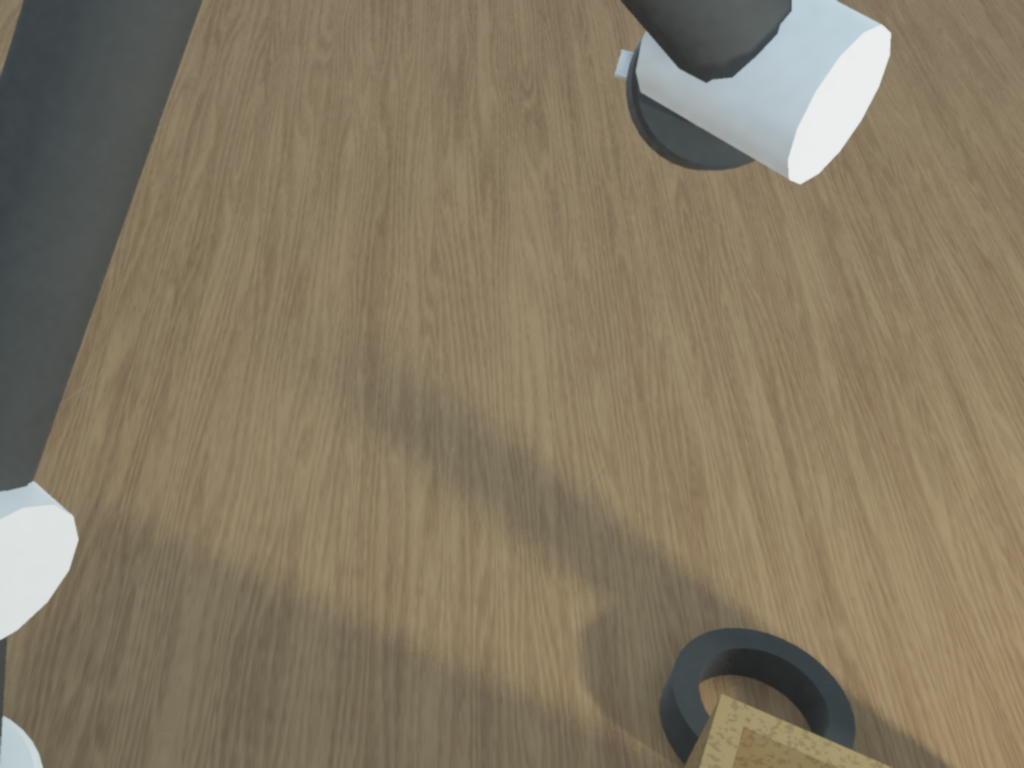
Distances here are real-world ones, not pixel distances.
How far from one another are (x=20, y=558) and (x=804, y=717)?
0.485m

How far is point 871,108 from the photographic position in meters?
1.546

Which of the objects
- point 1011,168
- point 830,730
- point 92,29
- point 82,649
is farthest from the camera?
point 1011,168

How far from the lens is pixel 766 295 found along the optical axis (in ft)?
3.962

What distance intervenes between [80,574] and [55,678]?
72 millimetres

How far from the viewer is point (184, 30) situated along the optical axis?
478 millimetres

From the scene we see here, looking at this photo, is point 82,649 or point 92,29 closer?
point 92,29

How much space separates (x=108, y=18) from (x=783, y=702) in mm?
576

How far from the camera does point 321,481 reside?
2.991ft

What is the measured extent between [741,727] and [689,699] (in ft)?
0.450

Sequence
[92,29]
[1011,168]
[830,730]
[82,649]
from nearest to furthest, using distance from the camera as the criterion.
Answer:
[92,29] < [82,649] < [830,730] < [1011,168]

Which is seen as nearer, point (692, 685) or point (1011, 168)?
point (692, 685)

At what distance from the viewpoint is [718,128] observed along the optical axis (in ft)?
1.906

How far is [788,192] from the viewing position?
1.356 metres

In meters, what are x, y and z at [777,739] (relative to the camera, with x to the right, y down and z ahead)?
(0.121, 0.162, 0.678)

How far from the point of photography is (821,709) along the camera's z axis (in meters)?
0.841

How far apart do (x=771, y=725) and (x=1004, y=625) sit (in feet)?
1.128

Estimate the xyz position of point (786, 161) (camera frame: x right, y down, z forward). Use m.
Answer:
(0.104, -0.084, 0.564)

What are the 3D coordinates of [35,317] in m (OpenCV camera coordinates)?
(-0.160, -0.022, 0.501)

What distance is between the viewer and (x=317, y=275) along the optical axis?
1.077 m

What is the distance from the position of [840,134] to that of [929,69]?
3.785 ft

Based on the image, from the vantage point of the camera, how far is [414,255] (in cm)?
112.8
